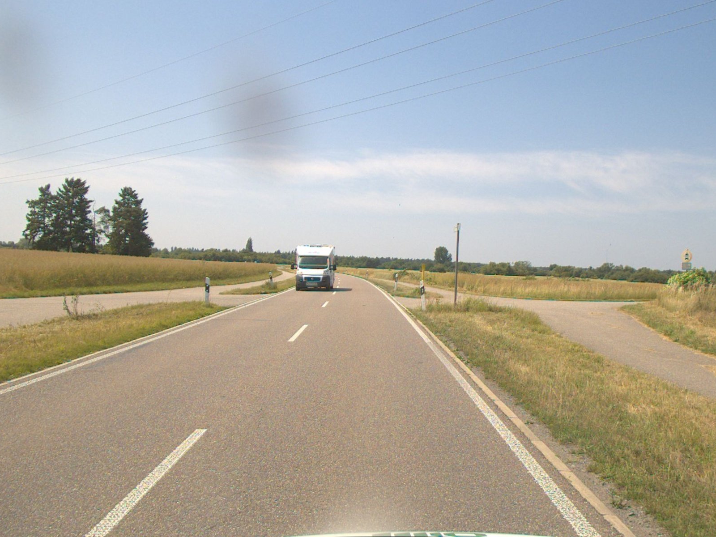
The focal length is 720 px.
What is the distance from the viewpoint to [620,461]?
18.6 feet

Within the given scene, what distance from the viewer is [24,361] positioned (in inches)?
428

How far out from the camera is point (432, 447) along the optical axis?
603 centimetres

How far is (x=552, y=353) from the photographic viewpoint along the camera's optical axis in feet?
44.5

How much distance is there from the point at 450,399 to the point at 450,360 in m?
3.43

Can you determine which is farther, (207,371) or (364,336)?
(364,336)

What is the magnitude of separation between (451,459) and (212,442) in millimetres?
2051

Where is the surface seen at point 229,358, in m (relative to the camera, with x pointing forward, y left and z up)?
(11.88, 2.08, -1.40)

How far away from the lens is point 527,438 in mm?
6553

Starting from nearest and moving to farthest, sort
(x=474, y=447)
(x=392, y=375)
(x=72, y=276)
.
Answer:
(x=474, y=447), (x=392, y=375), (x=72, y=276)

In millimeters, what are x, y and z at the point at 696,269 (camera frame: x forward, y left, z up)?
(35620, -17041, -57)

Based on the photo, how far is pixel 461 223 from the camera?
80.5 ft

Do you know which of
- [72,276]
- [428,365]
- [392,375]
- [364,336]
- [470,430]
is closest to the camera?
[470,430]

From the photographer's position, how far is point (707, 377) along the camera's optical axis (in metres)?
11.3

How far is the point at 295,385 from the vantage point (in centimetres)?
931

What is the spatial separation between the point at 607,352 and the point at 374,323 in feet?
21.6

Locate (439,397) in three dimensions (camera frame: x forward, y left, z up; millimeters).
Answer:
(8504, -963, -1447)

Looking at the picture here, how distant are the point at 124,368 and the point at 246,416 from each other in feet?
13.2

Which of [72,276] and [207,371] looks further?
[72,276]

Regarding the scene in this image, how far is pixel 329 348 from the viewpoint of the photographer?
13508mm

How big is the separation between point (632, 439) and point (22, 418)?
19.2 feet

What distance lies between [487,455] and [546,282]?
168ft

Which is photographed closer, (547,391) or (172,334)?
(547,391)
